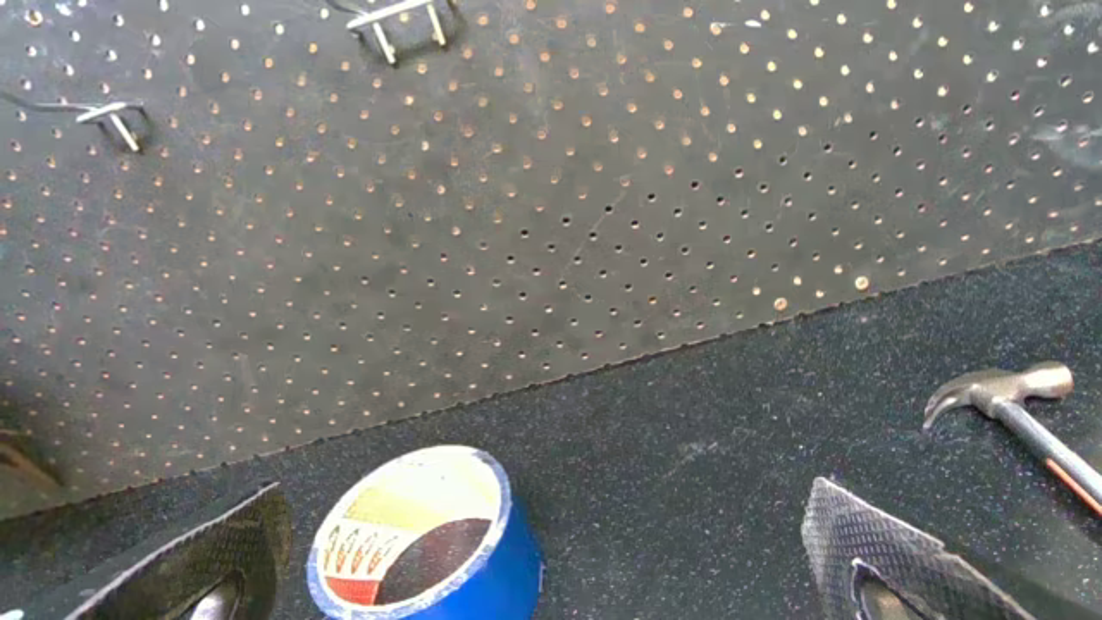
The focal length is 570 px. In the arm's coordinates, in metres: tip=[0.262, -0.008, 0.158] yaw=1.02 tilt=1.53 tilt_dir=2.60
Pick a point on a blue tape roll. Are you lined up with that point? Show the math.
Blue tape roll: pixel (491, 588)
Going straight down, the gripper lands: below the image
Offset right in the image ≈ -0.056 m
Offset up in the image ≈ 0.063 m
Image right, in the arm's axes = (cos(yaw), sin(yaw)) = (cos(1.02), sin(1.02)) = (0.523, 0.852)
Image up, in the arm's axes = (-sin(yaw), cos(yaw)) = (-0.852, 0.523)
Move = offset right × image right + offset up × image up = -0.056 × (0.523, 0.852) + 0.063 × (-0.852, 0.523) = (-0.083, -0.015) m
New position = tip + move = (0.262, -0.008) + (-0.083, -0.015) = (0.179, -0.023) m
Length of the move = √((-0.083)² + (-0.015)²) = 0.084 m
Lined up (within 0.02 m)? 0.084 ≥ 0.02, so no
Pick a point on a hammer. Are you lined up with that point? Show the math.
Hammer: pixel (992, 390)
Going straight down, the gripper lands: below the image
Offset right in the image ≈ 0.169 m
Offset up in the image ≈ 0.133 m
Image right, in the arm's axes = (cos(yaw), sin(yaw)) = (cos(1.02), sin(1.02)) = (0.523, 0.852)
Image up, in the arm's axes = (-sin(yaw), cos(yaw)) = (-0.852, 0.523)
Move = offset right × image right + offset up × image up = 0.169 × (0.523, 0.852) + 0.133 × (-0.852, 0.523) = (-0.025, 0.214) m
New position = tip + move = (0.262, -0.008) + (-0.025, 0.214) = (0.237, 0.206) m
Length of the move = √((-0.025)² + 0.214²) = 0.215 m
Lined up (within 0.02 m)? 0.215 ≥ 0.02, so no
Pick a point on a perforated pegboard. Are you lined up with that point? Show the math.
Perforated pegboard: pixel (388, 241)
Going straight down, the gripper lands: below the image
Offset right in the image ≈ -0.112 m
Offset up in the image ≈ 0.243 m
Image right, in the arm's axes = (cos(yaw), sin(yaw)) = (cos(1.02), sin(1.02)) = (0.523, 0.852)
Image up, in the arm's axes = (-sin(yaw), cos(yaw)) = (-0.852, 0.523)
Move = offset right × image right + offset up × image up = -0.112 × (0.523, 0.852) + 0.243 × (-0.852, 0.523) = (-0.266, 0.032) m
New position = tip + move = (0.262, -0.008) + (-0.266, 0.032) = (-0.004, 0.024) m
Length of the move = √((-0.266)² + 0.032²) = 0.268 m
Lined up (within 0.02 m)? 0.268 ≥ 0.02, so no
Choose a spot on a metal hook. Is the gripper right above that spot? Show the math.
Metal hook: pixel (97, 112)
Going straight down, the gripper lands: below the image
Offset right in the image ≈ -0.235 m
Offset up in the image ≈ 0.244 m
Image right, in the arm's axes = (cos(yaw), sin(yaw)) = (cos(1.02), sin(1.02)) = (0.523, 0.852)
Image up, in the arm's axes = (-sin(yaw), cos(yaw)) = (-0.852, 0.523)
Move = offset right × image right + offset up × image up = -0.235 × (0.523, 0.852) + 0.244 × (-0.852, 0.523) = (-0.331, -0.073) m
New position = tip + move = (0.262, -0.008) + (-0.331, -0.073) = (-0.069, -0.081) m
Length of the move = √((-0.331)² + (-0.073)²) = 0.339 m
Lined up (within 0.02 m)? 0.339 ≥ 0.02, so no
